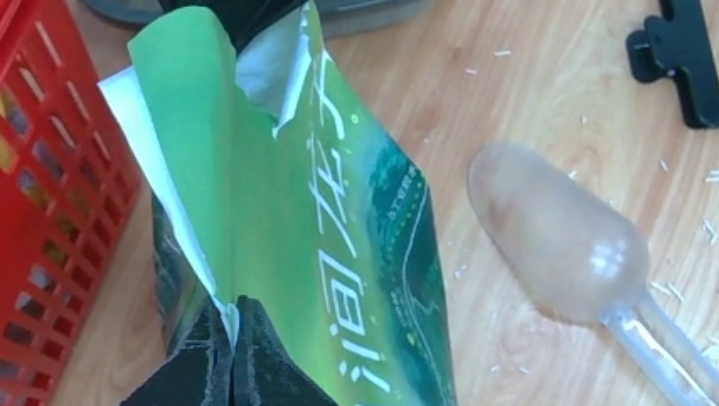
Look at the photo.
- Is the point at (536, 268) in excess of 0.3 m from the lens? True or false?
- true
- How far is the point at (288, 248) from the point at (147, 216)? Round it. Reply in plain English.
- 0.30 m
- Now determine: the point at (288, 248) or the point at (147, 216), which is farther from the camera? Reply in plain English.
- Probably the point at (147, 216).
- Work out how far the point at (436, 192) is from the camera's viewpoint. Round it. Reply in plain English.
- 0.45 m.
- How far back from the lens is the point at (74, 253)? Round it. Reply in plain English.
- I'd say 0.37 m.
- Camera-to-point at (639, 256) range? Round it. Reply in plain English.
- Approximately 0.40 m.
